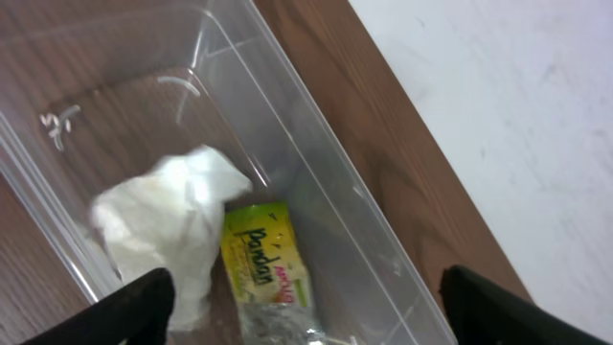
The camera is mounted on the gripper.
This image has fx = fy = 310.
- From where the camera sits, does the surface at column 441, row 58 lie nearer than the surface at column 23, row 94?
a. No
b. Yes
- a.
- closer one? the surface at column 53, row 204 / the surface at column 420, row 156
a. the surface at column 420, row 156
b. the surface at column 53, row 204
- b.
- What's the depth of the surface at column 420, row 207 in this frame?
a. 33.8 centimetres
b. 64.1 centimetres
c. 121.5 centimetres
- a.
